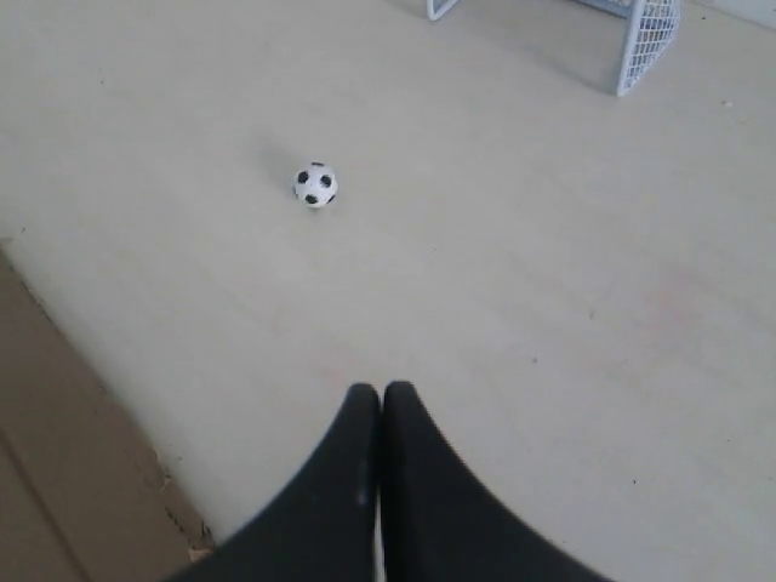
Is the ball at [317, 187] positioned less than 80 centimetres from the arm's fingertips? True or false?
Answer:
True
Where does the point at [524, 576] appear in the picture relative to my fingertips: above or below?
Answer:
Below
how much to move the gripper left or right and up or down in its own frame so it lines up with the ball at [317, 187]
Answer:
Left 5.0 centimetres, down 3.3 centimetres
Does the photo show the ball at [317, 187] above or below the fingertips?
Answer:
Above
